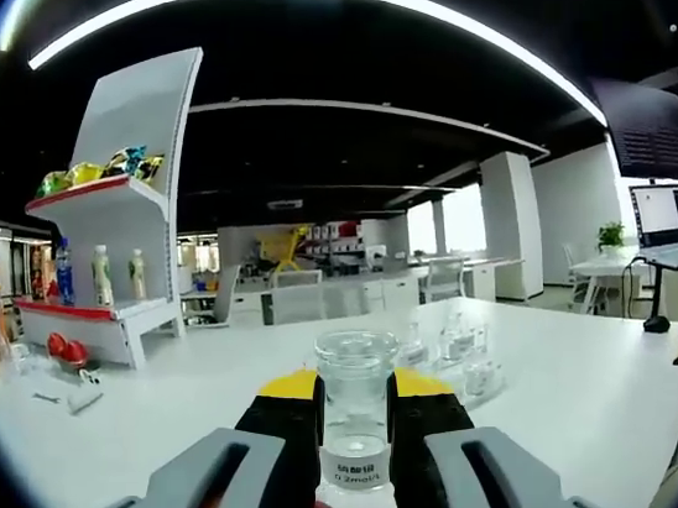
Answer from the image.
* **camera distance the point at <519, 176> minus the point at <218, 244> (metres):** -1.85
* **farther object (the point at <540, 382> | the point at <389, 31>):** point at <389, 31>
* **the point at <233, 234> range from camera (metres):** 5.53
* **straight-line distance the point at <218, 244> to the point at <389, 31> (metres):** 5.16
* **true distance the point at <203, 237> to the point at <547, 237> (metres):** 7.34
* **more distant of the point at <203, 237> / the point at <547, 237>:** point at <203, 237>
